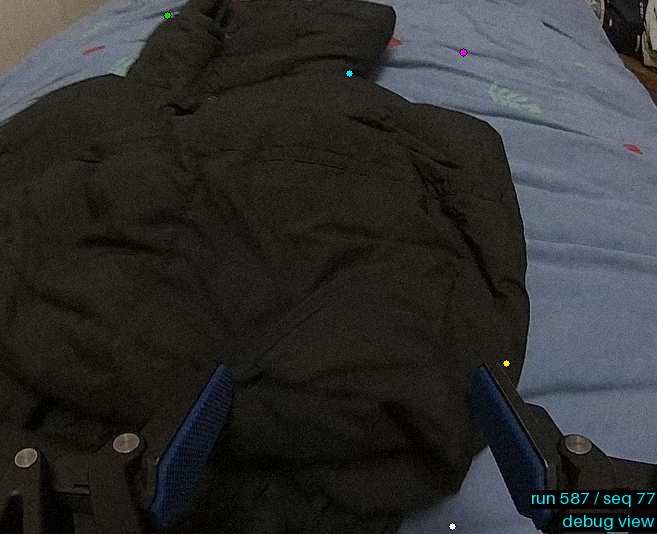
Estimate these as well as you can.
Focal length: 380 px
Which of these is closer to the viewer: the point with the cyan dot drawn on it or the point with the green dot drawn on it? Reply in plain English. In the comparison between the point with the cyan dot drawn on it and the point with the green dot drawn on it, the closer to the camera is the point with the cyan dot drawn on it.
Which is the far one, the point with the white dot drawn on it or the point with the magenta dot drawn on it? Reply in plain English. Out of the point with the white dot drawn on it and the point with the magenta dot drawn on it, the one further from the camera is the point with the magenta dot drawn on it.
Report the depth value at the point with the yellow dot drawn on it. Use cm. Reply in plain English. The z-distance from the camera to the point with the yellow dot drawn on it is 13.7 centimetres.
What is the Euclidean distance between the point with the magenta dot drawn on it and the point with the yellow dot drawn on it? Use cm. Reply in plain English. The straight-line distance between the point with the magenta dot drawn on it and the point with the yellow dot drawn on it is 49.5 centimetres.
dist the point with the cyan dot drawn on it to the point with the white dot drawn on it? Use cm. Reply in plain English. The real-world distance between the point with the cyan dot drawn on it and the point with the white dot drawn on it is approximately 34.5 centimetres.
